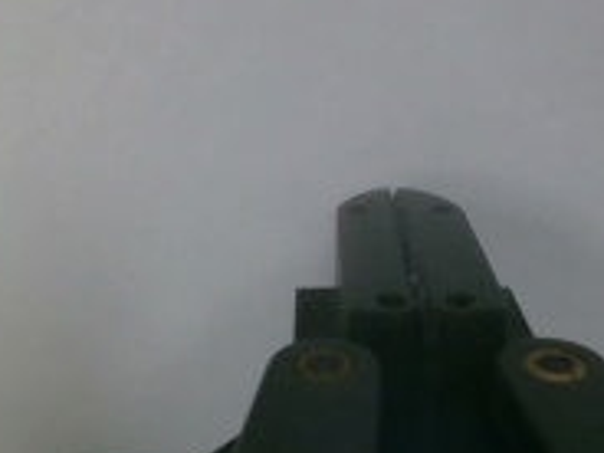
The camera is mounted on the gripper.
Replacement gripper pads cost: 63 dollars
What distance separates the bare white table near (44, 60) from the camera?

14.1 centimeters from the camera.

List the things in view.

A dark gripper, a plain pale surface

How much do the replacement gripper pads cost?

The replacement gripper pads cost 63 dollars.

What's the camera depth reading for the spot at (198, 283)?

Close to 12.3 centimeters.

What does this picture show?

It shows a dark gripper reaching in from the bottom of the frame, with its two fingers together in front of an empty greyish-white surface.

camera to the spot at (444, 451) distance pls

It's roughly 7.4 centimeters from the lens.

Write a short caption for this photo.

A dark gripper with its jaws closed over a plain pale surface.

